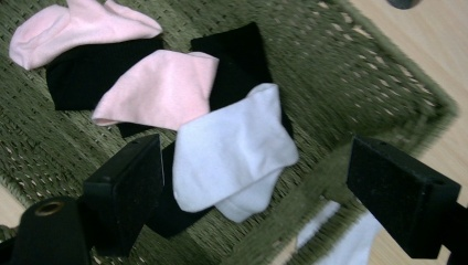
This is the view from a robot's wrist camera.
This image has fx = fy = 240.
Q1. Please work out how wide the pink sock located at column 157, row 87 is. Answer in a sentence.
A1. From the image, the width of the pink sock located at column 157, row 87 is estimated at 9.0 centimeters.

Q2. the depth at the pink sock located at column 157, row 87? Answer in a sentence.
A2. Looking through the camera, the pink sock located at column 157, row 87 is about 24.1 centimeters away.

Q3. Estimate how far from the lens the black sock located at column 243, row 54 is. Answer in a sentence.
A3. The distance between the camera and the black sock located at column 243, row 54 comes out to 25.3 centimeters.

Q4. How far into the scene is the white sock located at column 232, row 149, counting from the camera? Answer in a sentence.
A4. The range from the camera to the white sock located at column 232, row 149 is 23.2 centimeters.

